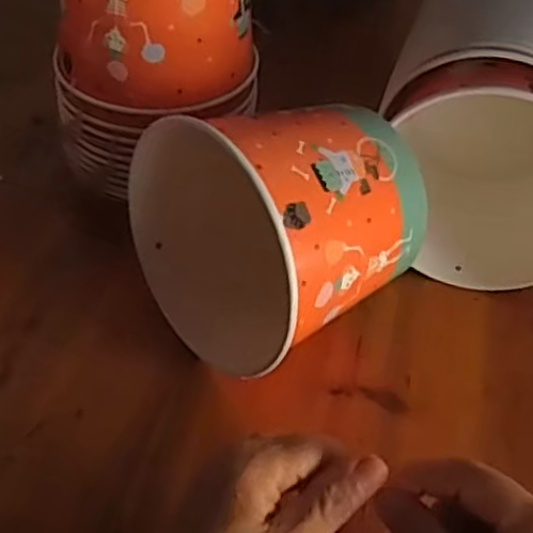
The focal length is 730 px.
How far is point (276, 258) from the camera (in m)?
0.408
